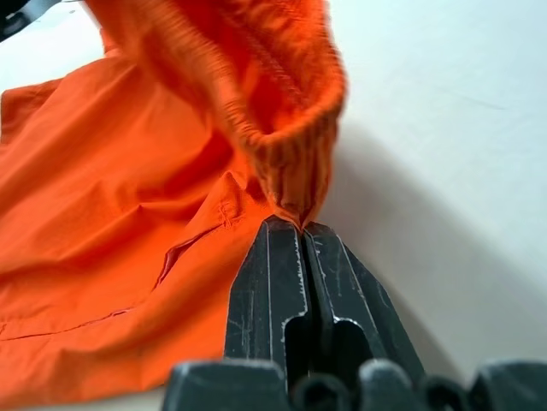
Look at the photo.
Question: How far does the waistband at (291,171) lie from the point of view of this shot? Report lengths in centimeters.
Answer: around 7.4 cm

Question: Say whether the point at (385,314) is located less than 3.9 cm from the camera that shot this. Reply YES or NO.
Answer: NO

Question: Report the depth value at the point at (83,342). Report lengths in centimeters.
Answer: around 13.1 cm

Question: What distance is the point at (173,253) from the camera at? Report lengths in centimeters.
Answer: around 13.8 cm

